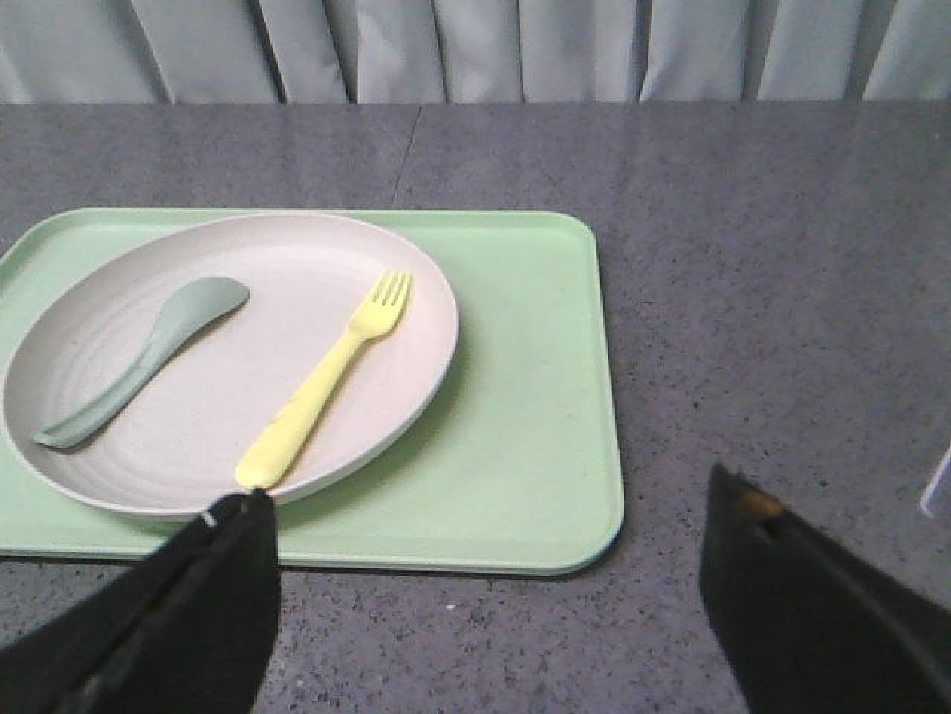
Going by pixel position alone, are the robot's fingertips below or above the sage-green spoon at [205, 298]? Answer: The robot's fingertips appear below the sage-green spoon at [205, 298] in the 2D image.
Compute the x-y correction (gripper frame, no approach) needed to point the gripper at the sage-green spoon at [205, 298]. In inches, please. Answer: Aligning the claw with the sage-green spoon at [205, 298] in the tool frame takes 6 inches left and 2 inches down.
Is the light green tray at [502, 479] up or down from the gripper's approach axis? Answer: In the end effector's frame, the vertical direction toward the light green tray at [502, 479] is down.
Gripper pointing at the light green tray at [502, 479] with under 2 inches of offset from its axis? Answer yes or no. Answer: No
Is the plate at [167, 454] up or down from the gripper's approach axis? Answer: To aim directly at the plate at [167, 454], the end effector must shift, in its own frame, down.
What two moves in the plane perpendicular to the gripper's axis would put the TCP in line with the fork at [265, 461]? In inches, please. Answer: The in-plane displacement from the gripper axis to the fork at [265, 461] amounts to 4 inches left and 4 inches down.
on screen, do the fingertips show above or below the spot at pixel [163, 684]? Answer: In the shot, the fingertips are above the spot at pixel [163, 684].
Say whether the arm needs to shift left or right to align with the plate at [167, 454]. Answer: Easy: left.
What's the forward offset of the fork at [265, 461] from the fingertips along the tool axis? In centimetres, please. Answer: It's 20 centimetres.
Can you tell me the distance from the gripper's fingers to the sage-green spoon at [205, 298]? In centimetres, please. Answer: 34 centimetres.
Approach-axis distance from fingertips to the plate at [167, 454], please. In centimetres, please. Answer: 22 centimetres ahead.
